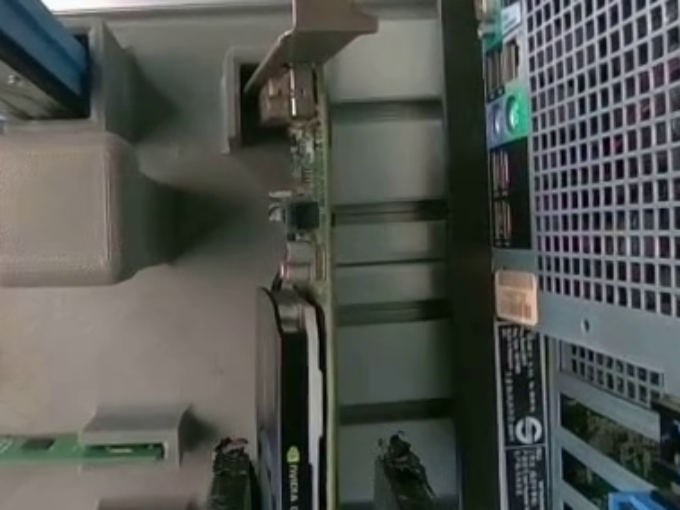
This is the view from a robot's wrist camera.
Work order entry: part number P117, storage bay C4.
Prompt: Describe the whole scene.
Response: A wrist camera looks down at a graphics card standing upright on a grey surface, with dark gripper fingertips at the bottom edge. Grey holders and a green circuit board are on the left, and a computer case with a metal mesh panel is on the right.

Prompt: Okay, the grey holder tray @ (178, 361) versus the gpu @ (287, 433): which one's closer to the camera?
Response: the gpu

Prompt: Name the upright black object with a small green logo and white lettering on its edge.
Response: An NVIDIA graphics card.

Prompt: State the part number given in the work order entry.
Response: The part number is P117.

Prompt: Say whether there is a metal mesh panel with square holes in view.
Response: Yes, there is.

